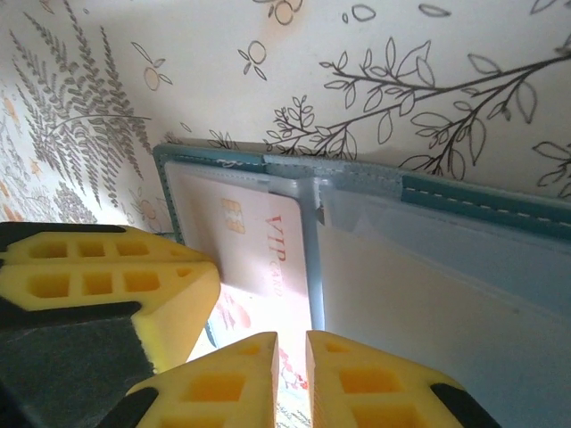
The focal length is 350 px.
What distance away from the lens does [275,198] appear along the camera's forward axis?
9.9 cm

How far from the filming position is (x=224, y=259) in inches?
5.04

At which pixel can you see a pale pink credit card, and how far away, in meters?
(254, 241), 0.112 meters

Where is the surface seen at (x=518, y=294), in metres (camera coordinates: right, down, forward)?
(0.046, 0.016, 0.069)

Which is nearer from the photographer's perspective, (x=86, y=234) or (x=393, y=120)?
(x=393, y=120)

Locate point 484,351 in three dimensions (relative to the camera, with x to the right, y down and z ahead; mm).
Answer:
(45, 32, 79)

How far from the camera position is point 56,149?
21.2 centimetres

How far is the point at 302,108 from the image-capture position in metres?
0.089

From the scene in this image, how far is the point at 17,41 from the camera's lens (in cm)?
18.0

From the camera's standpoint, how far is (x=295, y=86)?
3.44 inches

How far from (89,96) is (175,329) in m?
0.117

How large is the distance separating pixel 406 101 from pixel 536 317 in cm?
5.1

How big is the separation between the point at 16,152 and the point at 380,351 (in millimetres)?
314

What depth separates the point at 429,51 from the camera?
0.066 meters

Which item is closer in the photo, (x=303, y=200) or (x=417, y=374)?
(x=417, y=374)

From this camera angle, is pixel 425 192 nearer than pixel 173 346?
Yes

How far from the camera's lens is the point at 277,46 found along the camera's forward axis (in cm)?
8.6
